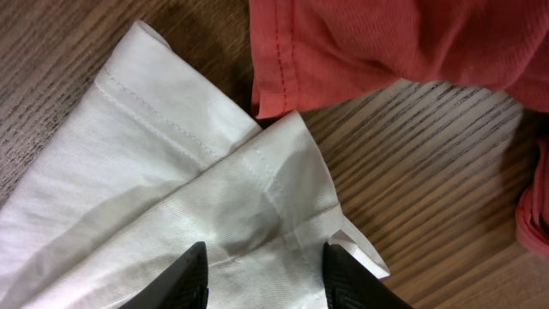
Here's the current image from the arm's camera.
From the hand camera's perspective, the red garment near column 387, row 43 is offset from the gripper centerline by 67 millimeters up.
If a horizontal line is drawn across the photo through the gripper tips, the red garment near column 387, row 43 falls above it.
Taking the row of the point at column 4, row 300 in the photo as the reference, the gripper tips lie above it.
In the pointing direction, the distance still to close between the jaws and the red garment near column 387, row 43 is 8 millimeters.
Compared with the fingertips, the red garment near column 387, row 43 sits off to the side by 31 millimeters right.
